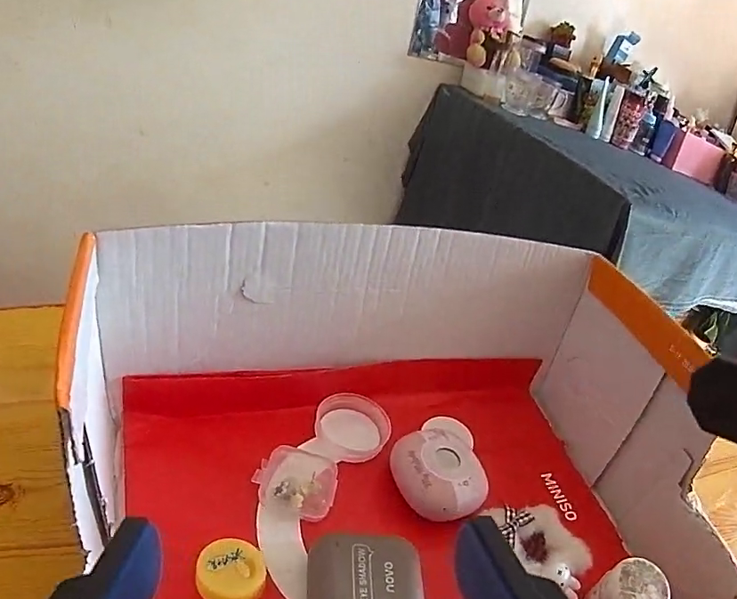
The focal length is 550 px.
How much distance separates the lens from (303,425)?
298mm

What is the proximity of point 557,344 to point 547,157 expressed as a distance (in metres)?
0.779

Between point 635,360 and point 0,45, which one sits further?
point 0,45

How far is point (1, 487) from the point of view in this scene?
216mm

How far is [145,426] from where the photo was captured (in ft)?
0.871

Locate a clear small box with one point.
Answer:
[298, 484]

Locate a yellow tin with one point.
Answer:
[230,570]

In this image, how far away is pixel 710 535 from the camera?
0.218m

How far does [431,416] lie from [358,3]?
114.6 centimetres

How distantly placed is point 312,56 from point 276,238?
1.089 m

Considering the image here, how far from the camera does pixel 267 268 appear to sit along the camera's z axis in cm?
26.9

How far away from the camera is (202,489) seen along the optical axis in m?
0.244

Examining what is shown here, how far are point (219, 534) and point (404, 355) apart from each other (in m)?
0.155

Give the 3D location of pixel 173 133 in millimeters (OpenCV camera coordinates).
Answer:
(-427, -385, 1142)

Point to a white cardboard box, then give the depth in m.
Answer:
[335,264], 0.284 m

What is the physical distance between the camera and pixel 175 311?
10.05 inches

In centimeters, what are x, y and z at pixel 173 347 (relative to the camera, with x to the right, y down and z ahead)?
(-9.8, 2.3, 26.3)

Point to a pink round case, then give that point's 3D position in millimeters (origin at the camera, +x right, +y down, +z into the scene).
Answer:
(439, 481), at (36, 89, 259)

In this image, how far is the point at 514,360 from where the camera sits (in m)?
0.356

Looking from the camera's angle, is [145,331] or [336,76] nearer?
[145,331]

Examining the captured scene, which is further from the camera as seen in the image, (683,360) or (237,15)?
(237,15)

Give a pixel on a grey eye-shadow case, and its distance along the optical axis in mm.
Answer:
(363, 588), 202 mm
